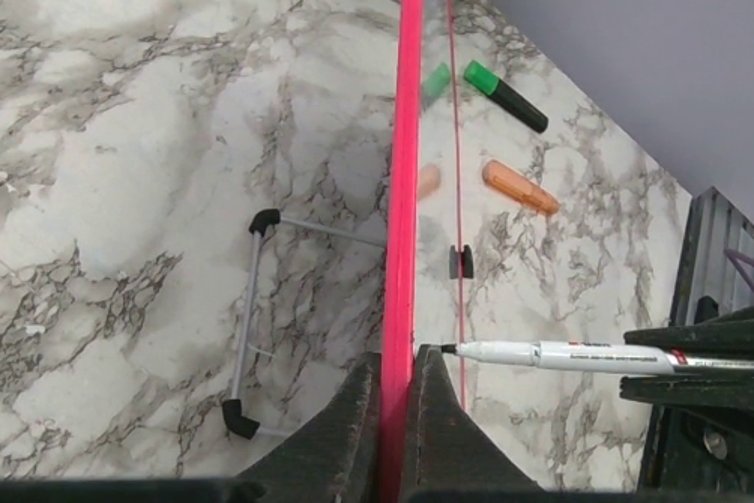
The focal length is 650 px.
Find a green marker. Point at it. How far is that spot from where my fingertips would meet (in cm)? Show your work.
Where the fingertips would meet: at (399, 366), depth ≈ 14.9 cm
Green marker: at (479, 77), depth ≈ 66.2 cm
Ahead = object depth − fingertip depth = 66.2 − 14.9 = 51.3 cm
Right of the fingertips ≈ 5.7 cm
Down from the fingertips ≈ -22.9 cm
Distance = √(ahead² + right² + down²) = √(51.3² + 5.7² + (-22.9)²) = 56.5 cm
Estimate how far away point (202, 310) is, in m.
0.39
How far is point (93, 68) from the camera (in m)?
0.42
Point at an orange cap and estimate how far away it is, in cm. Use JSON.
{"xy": [502, 177], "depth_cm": 60.1}
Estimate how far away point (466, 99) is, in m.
0.65
